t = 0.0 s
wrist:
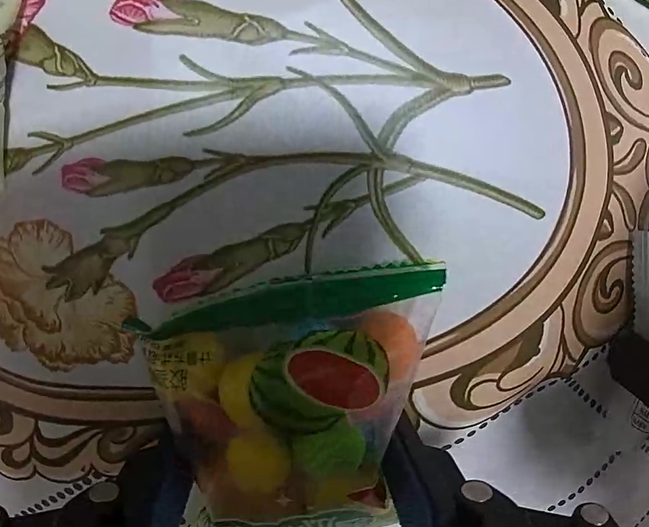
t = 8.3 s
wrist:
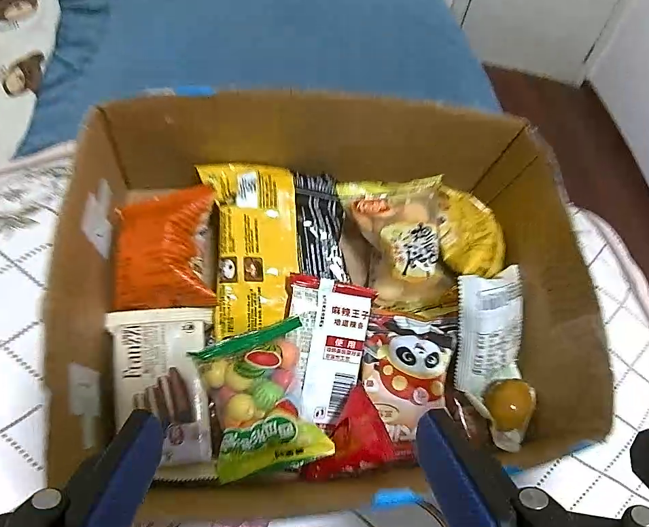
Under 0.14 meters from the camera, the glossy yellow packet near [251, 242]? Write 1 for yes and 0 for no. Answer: 0
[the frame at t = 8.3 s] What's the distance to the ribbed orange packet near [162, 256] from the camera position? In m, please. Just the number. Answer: 0.245
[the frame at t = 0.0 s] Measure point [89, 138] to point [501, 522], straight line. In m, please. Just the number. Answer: 0.117
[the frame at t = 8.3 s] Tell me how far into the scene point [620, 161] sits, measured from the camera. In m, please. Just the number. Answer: 1.548
